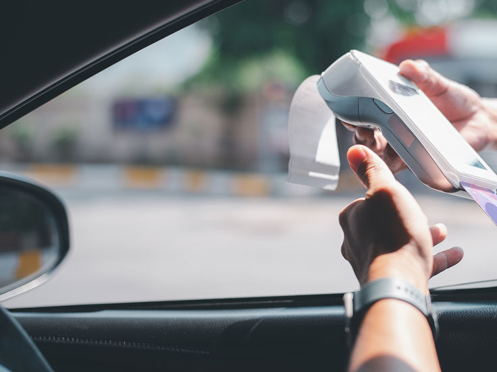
Prompt: The wristwatch at pixel [382, 293] — depth? Tell me briefly.
Response: It's roughly 562 mm from the lens.

Prompt: What's the range from the camera to pixel [62, 0]? Tell me briefly.
Response: Somewhere near 592 mm.

Prompt: Can you tell how far pixel [301, 144] is from the camera? Tell me briefly.
Response: Looks like 707 mm.

Prompt: Depth-wise, how much farther is pixel [278, 312] than pixel [396, 106]? Tell me briefly.
Response: About 156 mm.

Prompt: how far away is the wristwatch at pixel [382, 293] from the purple credit card at pixel [495, 208]
Tell me briefly.
Response: 112 mm or so.

Prompt: what's the real distance pixel [62, 0] to pixel [278, 312]
Tell me briefly.
Response: Estimated: 349 mm.

